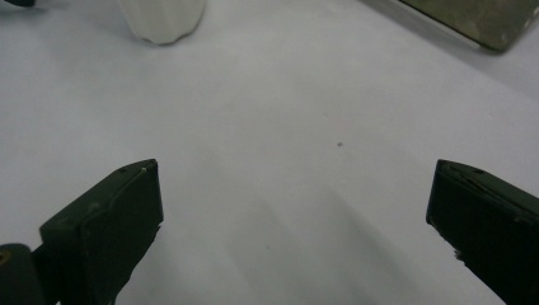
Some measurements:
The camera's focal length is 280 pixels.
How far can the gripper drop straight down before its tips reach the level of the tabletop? around 2.5 cm
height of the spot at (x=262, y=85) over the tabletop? around 0.0 cm
